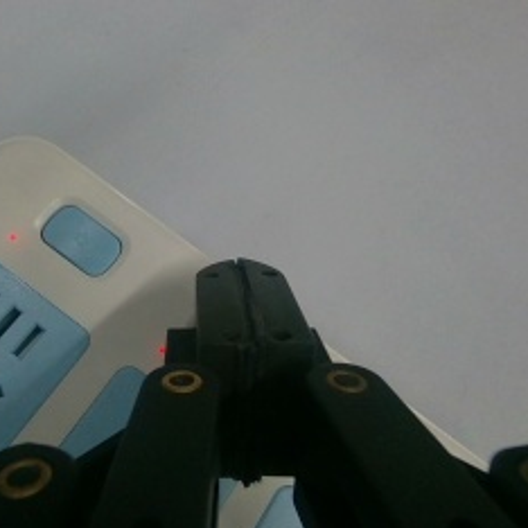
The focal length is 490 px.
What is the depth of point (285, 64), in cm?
17.5
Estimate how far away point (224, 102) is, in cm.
16.6
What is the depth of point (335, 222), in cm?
16.0
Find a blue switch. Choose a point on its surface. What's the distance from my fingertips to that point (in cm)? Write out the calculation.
Where the fingertips would meet: at (233, 303), depth ~ 11.4 cm
Blue switch: at (82, 238), depth ~ 11.4 cm
Forward = object depth - fingertip depth = 11.4 - 11.4 = 0.0 cm
Right of the fingertips ~ -3.5 cm
Down from the fingertips ~ -1.5 cm
Straight-line distance = sqrt(forward**2 + right**2 + down**2) = sqrt(0.0**2 + (-3.5)**2 + (-1.5)**2) = 3.8 cm
